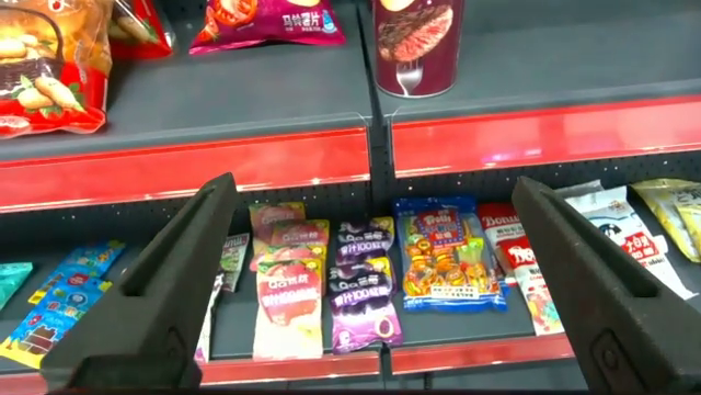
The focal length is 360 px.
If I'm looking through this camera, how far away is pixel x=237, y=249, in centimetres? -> ~70.4 cm
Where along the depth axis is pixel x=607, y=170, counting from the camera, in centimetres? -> ~72.8 cm
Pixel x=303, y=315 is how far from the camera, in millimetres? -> ~580 mm
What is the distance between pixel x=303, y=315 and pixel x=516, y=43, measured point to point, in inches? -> ~18.6 in
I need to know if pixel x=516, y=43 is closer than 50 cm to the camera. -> yes
